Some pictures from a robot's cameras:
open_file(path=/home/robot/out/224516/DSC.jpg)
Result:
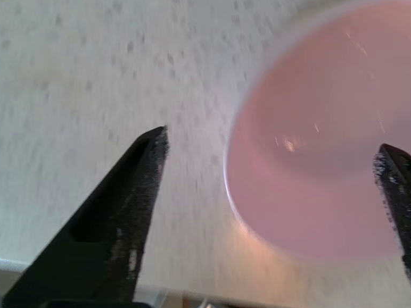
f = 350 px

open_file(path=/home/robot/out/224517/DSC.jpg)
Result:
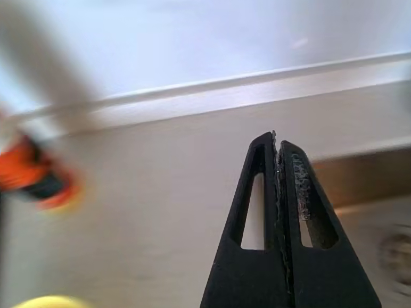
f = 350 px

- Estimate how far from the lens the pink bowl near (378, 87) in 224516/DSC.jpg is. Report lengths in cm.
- That's 15.4 cm.
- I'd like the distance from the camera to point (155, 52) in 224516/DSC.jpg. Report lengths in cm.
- I'd estimate 15.8 cm.
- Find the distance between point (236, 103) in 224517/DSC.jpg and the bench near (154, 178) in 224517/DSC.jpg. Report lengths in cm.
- Best guess: 14.7 cm.
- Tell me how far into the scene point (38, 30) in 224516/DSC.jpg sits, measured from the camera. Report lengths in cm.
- Approximately 15.0 cm.
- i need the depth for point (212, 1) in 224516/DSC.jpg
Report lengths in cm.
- Estimated at 14.7 cm.
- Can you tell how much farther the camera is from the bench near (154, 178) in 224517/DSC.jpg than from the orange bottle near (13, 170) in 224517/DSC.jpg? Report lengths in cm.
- About 12.3 cm further away.
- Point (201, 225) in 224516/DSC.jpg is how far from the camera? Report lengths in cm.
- About 22.2 cm from the camera.
